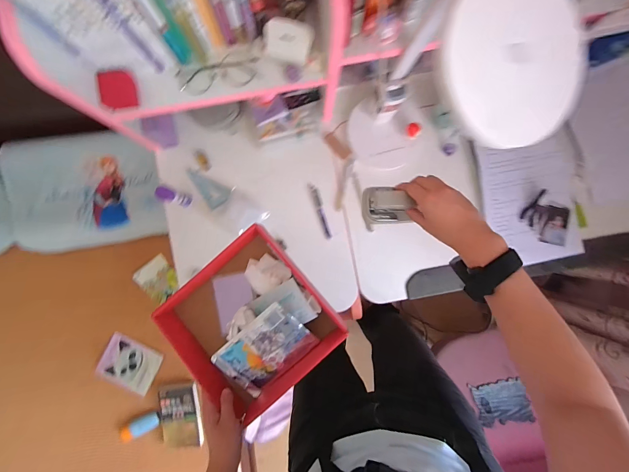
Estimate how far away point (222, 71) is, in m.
0.51
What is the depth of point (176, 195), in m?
0.65
